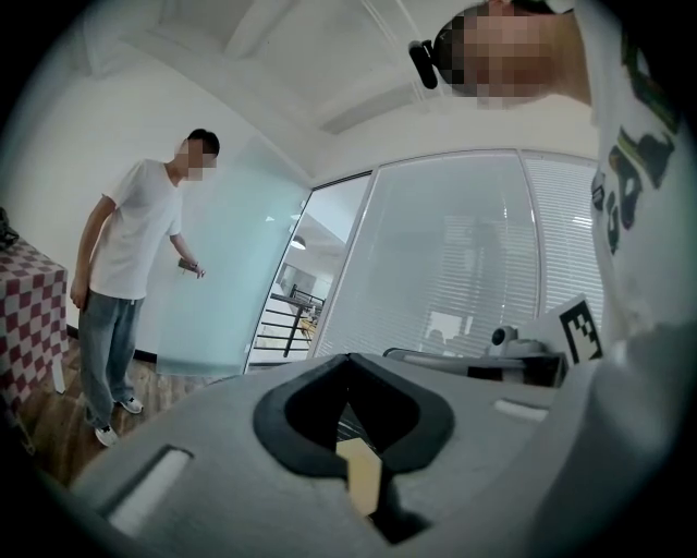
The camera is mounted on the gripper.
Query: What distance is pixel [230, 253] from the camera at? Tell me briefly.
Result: The camera is separated from pixel [230, 253] by 1.30 m.
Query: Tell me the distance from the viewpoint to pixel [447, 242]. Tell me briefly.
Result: The distance between the lens and pixel [447, 242] is 0.77 m.
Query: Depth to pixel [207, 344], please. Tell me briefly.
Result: The range from the camera to pixel [207, 344] is 1.21 m.
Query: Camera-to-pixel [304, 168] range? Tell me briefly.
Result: Seen from the camera, pixel [304, 168] lies at a depth of 1.78 m.
